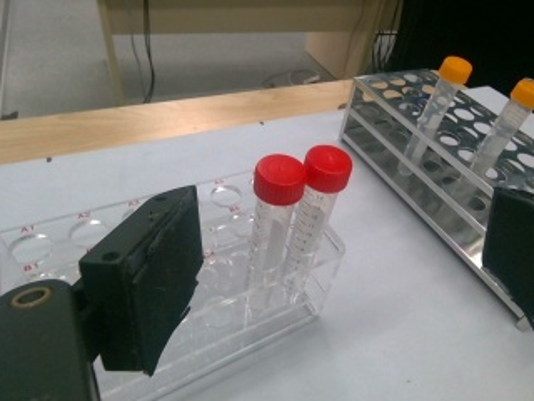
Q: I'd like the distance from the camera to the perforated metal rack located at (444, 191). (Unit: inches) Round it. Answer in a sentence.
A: From the viewpoint of this photo, the perforated metal rack located at (444, 191) is 11 inches away.
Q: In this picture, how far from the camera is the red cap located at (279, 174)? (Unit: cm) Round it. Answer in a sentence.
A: The red cap located at (279, 174) is at a depth of 14 centimeters.
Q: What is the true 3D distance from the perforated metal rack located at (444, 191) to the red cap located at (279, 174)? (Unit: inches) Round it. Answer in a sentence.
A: A straight line from the perforated metal rack located at (444, 191) to the red cap located at (279, 174) would be 7 inches long.
